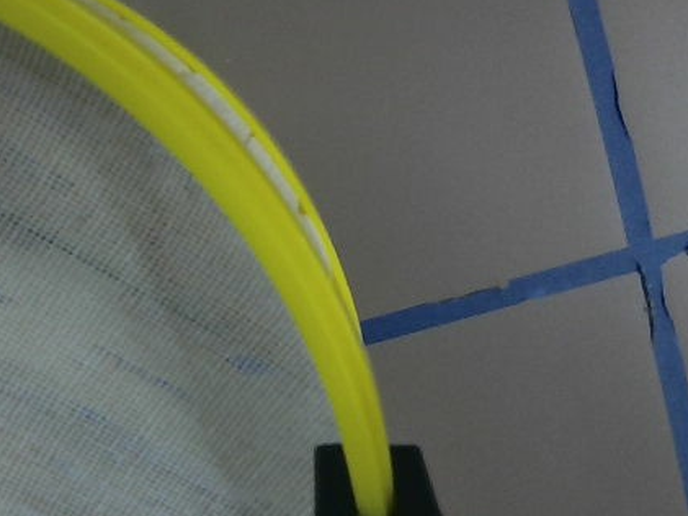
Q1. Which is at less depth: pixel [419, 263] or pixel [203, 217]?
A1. Pixel [203, 217]

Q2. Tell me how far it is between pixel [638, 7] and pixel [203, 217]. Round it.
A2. 19 centimeters

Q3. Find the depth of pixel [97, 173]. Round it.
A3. 15 centimeters

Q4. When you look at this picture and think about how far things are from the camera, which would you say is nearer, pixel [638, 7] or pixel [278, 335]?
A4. Pixel [278, 335]

